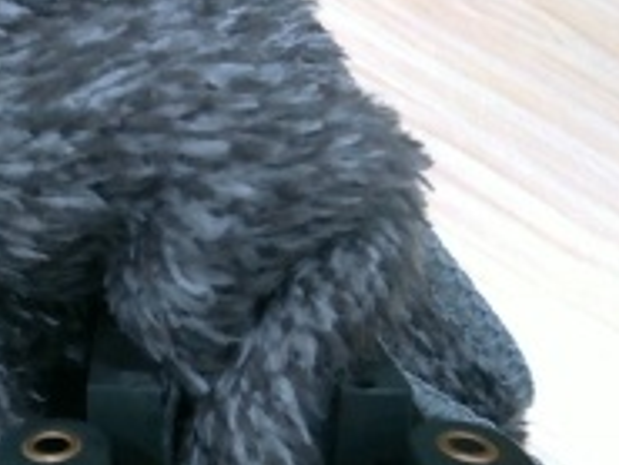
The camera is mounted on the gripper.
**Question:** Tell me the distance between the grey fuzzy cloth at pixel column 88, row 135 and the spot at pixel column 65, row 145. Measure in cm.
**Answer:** Approximately 0.3cm.

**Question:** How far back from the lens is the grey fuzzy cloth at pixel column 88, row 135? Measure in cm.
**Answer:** The grey fuzzy cloth at pixel column 88, row 135 sits about 7.4cm away.

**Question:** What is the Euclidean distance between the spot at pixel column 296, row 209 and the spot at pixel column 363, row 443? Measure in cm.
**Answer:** 2.6cm

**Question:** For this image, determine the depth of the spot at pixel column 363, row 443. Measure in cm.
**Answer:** Depth: 7.9cm.

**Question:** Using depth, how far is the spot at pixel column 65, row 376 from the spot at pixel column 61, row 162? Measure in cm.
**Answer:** Roughly 2.9cm in a straight line.

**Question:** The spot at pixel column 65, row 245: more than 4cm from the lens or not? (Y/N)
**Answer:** Y.

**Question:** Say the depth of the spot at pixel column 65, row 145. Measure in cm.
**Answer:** Its depth is about 7.3cm.

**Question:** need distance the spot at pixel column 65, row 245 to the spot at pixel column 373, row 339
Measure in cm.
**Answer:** Around 3.6cm, point to point.

